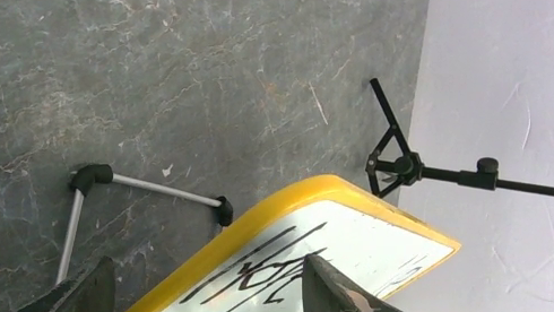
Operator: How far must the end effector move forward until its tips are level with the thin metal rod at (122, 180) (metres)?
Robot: 0.113
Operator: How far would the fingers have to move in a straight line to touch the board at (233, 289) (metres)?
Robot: 0.020
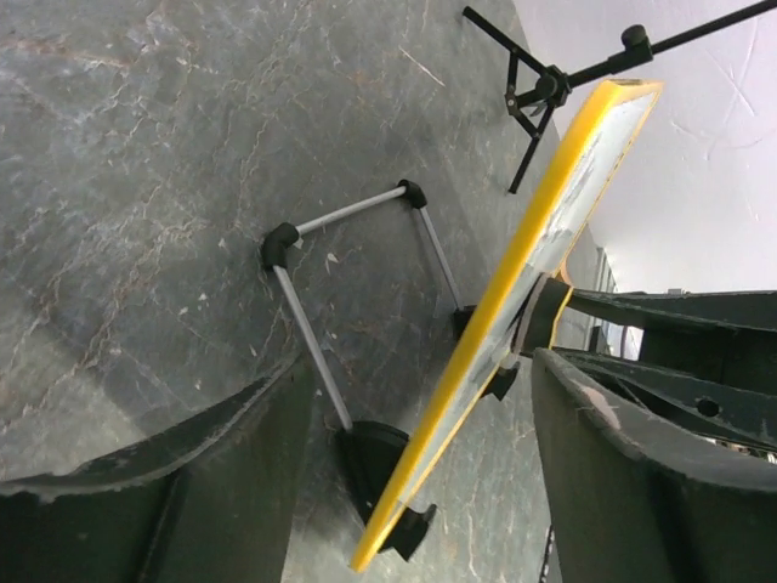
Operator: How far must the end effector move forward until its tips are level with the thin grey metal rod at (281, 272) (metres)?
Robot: 0.078
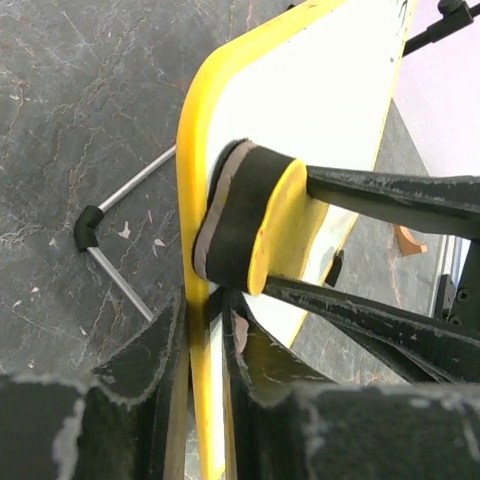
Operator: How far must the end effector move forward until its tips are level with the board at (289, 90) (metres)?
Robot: 0.041
